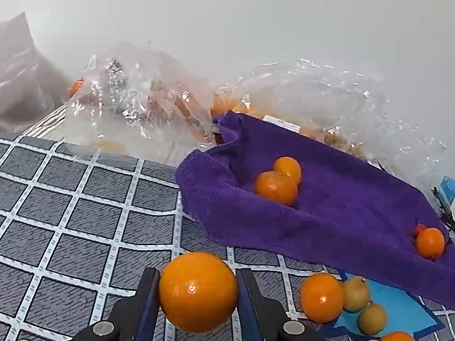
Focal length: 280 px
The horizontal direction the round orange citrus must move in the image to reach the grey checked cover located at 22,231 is left.
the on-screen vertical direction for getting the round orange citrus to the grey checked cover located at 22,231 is up
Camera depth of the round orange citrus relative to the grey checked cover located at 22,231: closer.
